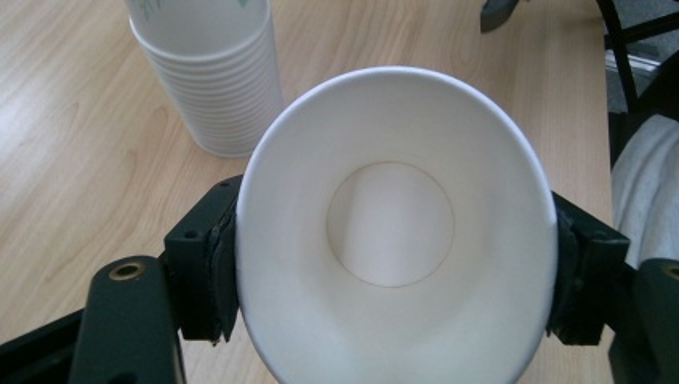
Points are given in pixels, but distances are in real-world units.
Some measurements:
- est. distance the spot at pixel (200,36) to the spot at pixel (559,365): 27 centimetres
- distance the spot at pixel (445,165) to the spot at pixel (602,144): 26 centimetres
- the spot at pixel (68,341) to the spot at pixel (52,280) dist: 20 centimetres
